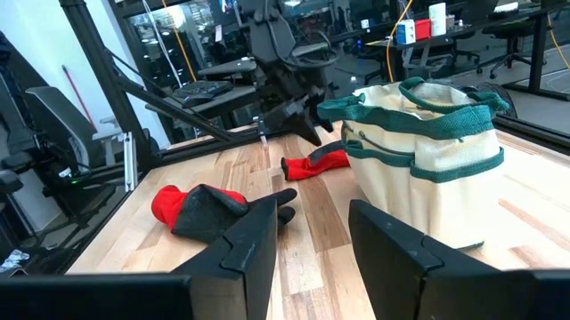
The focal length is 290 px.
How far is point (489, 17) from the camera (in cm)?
239.4
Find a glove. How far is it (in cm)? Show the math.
Position in the image: (327, 158)
Edges: (311, 153), (317, 174)
Span in the image = sqrt((317 - 311)**2 + (174 - 153)**2) = 22 px
Physical span ~ 4.1 cm
Depth = focal length * physical span / span in the image = 290 * 4.1 / 22 = 54.0 cm
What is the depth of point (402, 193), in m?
0.270
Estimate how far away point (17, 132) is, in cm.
136.4
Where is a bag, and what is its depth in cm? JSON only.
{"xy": [424, 151], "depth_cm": 23.5}
